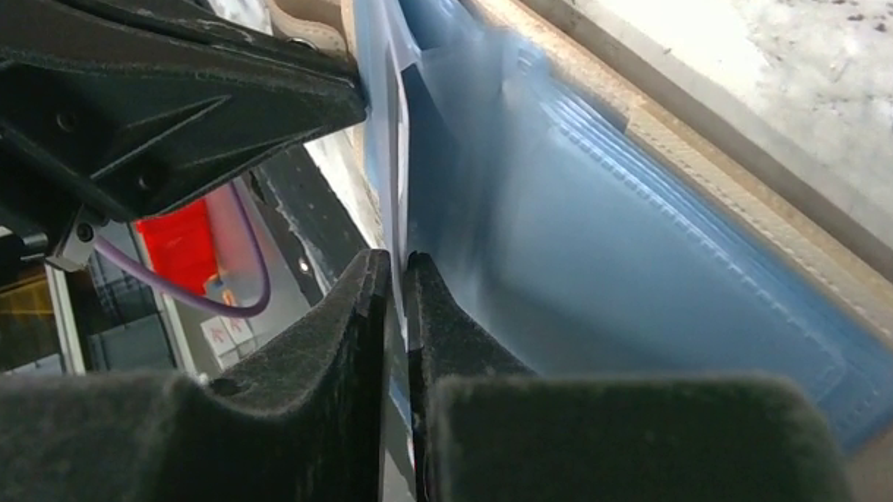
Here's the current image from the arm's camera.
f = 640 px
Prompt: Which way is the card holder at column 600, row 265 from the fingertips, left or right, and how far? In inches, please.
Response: right 1.3 inches

